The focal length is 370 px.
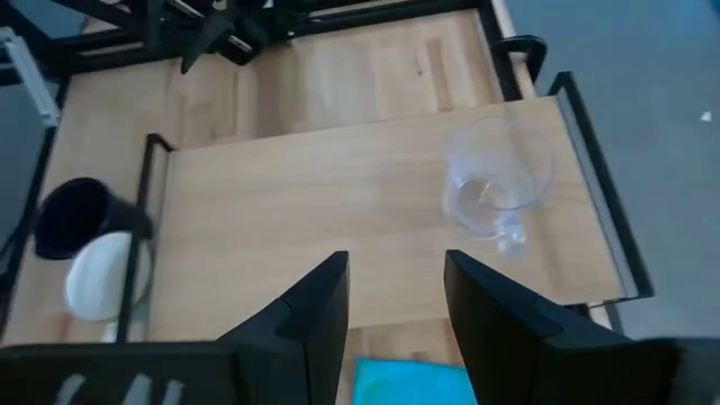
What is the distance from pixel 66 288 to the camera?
0.371 meters

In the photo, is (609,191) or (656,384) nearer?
(656,384)

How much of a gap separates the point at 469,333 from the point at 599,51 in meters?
1.773

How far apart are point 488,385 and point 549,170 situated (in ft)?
0.972

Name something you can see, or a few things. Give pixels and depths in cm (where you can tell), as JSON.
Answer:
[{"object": "light-wood shelf", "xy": [339, 214], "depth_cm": 33.8}, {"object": "clear glass cup", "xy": [495, 186]}]

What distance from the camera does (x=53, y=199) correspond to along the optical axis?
1.459ft

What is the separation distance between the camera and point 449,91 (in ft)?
1.791

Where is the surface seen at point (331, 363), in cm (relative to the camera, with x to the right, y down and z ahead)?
(-0.8, 3.4, 7.7)

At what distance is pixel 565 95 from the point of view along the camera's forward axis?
32.9 centimetres

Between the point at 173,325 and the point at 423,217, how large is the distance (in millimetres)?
238

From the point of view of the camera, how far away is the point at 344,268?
9.1 centimetres

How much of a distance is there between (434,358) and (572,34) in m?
1.606

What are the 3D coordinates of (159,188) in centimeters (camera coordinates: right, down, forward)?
(-20.9, -1.6, 36.6)

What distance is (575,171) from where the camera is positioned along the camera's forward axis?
0.327 metres

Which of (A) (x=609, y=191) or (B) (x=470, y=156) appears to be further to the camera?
(B) (x=470, y=156)

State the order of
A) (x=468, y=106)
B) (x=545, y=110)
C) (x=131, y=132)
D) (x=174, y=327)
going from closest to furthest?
(x=174, y=327) < (x=545, y=110) < (x=468, y=106) < (x=131, y=132)

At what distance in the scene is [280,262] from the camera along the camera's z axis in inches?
12.85

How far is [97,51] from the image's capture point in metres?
0.655
